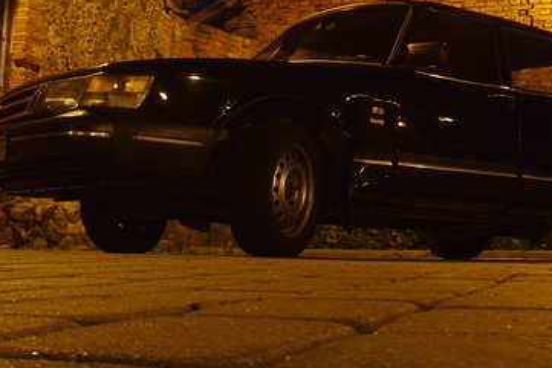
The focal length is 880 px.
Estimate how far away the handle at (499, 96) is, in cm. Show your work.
Endpoints: (487, 94), (515, 98)
True span ~ 14.8 cm
Span in pixels = sqrt((515 - 487)**2 + (98 - 94)**2) = 28 px
Distance from the camera = focal length * true span / span in pixels = 880 * 14.8 / 28 = 465.1 cm
